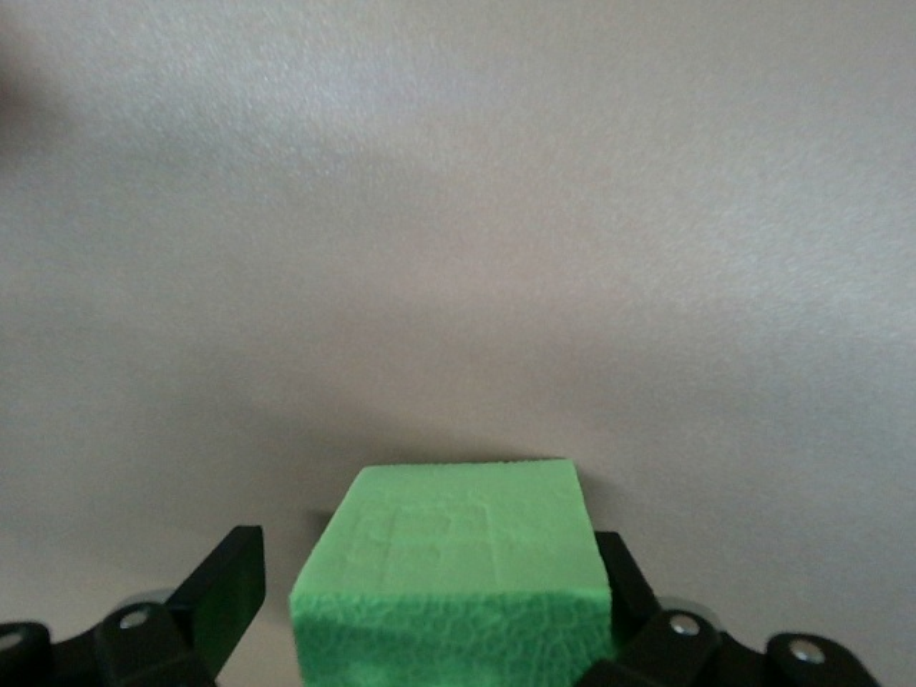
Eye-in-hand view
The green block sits 0.106 metres from the camera.
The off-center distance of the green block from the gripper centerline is 0.008 metres to the right.
